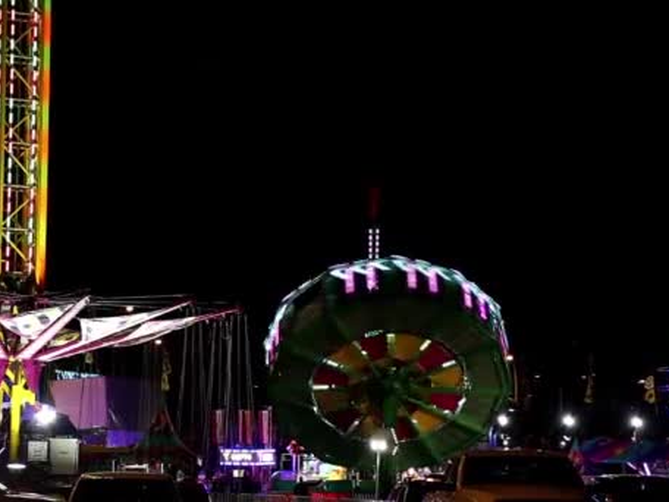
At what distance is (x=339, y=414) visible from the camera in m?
29.5

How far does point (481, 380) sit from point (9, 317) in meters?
15.3

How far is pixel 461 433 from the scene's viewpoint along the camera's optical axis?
29.9 m

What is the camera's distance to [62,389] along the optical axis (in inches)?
2273

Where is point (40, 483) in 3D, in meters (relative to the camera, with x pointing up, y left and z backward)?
(-5.65, 7.14, -33.04)

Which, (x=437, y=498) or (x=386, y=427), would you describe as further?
(x=386, y=427)

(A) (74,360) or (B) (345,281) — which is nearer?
(B) (345,281)

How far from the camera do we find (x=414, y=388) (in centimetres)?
2943

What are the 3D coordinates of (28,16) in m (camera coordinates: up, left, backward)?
(8.03, 10.49, -46.69)

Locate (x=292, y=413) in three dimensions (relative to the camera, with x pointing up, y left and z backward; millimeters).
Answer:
(-3451, 890, -29143)

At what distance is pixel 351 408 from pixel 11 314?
13547 mm

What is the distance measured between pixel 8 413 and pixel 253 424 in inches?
321

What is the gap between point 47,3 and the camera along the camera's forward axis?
46.9 meters

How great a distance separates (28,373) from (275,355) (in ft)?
52.6

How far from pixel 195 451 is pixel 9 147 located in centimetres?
1261

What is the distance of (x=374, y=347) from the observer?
29246 mm

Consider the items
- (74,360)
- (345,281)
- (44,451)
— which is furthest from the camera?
(74,360)

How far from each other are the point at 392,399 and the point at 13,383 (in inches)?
723

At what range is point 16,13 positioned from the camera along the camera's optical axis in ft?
153

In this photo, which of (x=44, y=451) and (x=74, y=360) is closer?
(x=44, y=451)

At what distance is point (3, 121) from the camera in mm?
45822

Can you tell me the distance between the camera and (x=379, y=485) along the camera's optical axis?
94.9ft

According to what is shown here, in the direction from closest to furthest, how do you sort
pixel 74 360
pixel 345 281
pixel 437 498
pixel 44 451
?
pixel 437 498
pixel 345 281
pixel 44 451
pixel 74 360
